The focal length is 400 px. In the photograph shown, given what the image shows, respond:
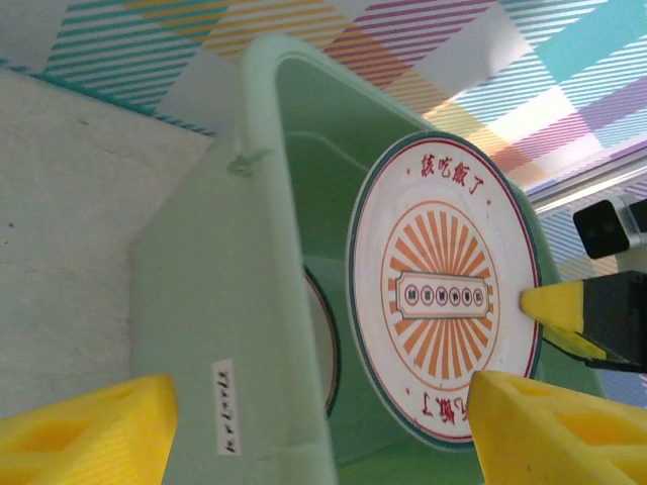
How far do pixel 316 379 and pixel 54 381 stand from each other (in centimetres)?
19.5

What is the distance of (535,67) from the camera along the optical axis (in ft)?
1.350

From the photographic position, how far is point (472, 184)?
0.259 m

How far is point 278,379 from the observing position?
0.438ft

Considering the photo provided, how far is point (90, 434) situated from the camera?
2.53 inches

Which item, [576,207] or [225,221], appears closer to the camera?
[225,221]

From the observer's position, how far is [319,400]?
0.399 ft

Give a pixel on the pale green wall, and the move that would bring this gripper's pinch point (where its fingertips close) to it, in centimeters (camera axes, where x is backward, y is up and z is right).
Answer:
[203, 304], offset (-9.7, 0.6, -5.5)

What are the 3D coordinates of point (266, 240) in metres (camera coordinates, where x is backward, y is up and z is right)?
(-0.145, 0.001, -0.019)

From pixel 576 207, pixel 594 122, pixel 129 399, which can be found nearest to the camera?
pixel 129 399

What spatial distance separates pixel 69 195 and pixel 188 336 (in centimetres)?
15.8

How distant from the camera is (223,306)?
173 millimetres

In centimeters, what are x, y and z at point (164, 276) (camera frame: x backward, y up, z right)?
(-23.4, -1.9, -9.1)

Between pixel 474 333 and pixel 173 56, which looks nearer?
pixel 474 333

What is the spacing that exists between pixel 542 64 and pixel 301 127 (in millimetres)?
320

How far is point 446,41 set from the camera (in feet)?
1.171

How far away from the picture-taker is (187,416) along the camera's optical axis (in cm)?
19.3

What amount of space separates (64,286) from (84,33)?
0.597 feet

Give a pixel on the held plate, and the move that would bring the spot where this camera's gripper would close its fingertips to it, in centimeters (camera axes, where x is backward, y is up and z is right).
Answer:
[445,293], offset (-14.5, 0.5, 7.6)
